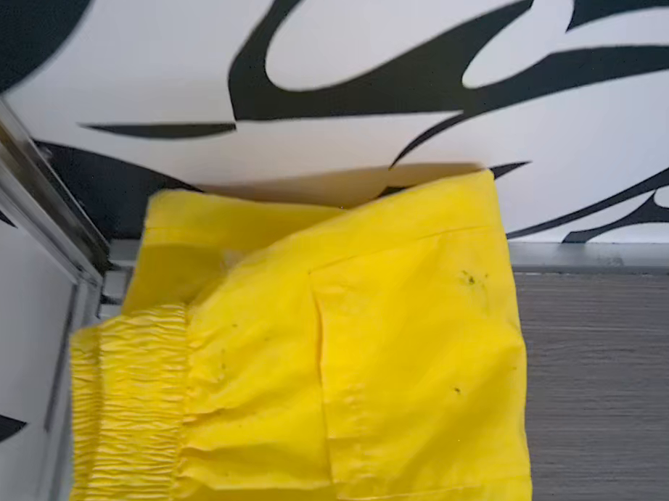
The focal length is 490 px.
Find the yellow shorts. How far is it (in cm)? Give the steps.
Location: (311, 442)
Opposite edges: (75, 474), (526, 446)
Apparent size = √((526 - 75)² + (474 - 446)²) = 452 px
True size ≈ 26.8 cm
Depth = focal length · true size / apparent size = 490 · 26.8 / 452 = 29.1 cm
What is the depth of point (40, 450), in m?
0.404
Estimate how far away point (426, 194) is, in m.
0.314
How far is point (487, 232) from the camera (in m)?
0.317
